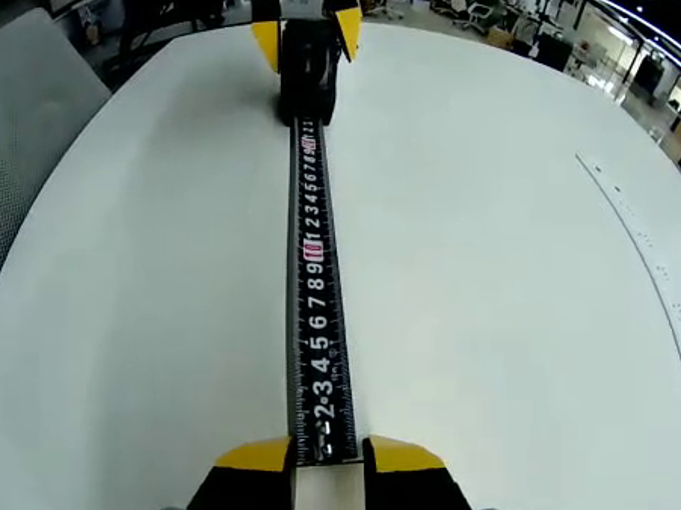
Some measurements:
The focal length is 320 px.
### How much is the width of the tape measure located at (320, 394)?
approx. 2.4 centimeters

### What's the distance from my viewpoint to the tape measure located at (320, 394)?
approx. 12.6 centimeters

